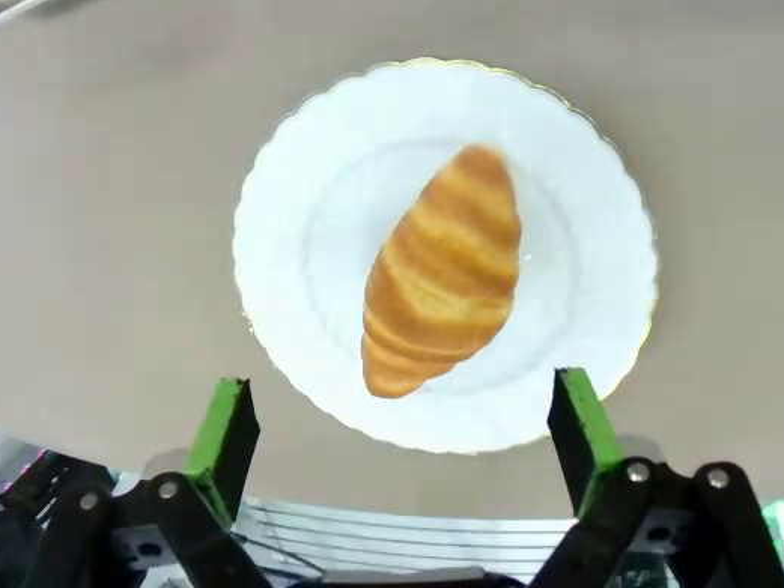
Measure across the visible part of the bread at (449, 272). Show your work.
Real span ≈ 6.8 cm
Endpoints: (370, 268), (518, 276)
Span in pixels = √((518 − 370)² + (276 − 268)²) = 148 px
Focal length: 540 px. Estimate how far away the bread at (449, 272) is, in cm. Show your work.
Depth = focal length × real span / span in pixels = 540 × 6.8 / 148 = 24.8 cm
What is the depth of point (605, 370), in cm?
26.4
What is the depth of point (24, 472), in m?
1.68
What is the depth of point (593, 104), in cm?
23.4
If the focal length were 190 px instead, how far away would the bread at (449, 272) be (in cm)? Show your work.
Depth = focal length × real span / span in pixels = 190 × 6.8 / 148 = 8.7 cm
